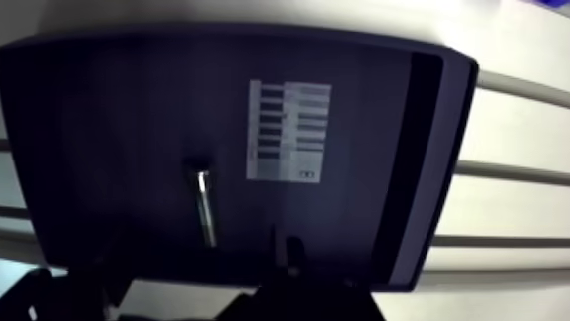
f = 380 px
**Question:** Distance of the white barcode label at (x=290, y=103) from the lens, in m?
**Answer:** 0.168

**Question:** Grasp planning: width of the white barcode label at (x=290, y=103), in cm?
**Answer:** 3.6

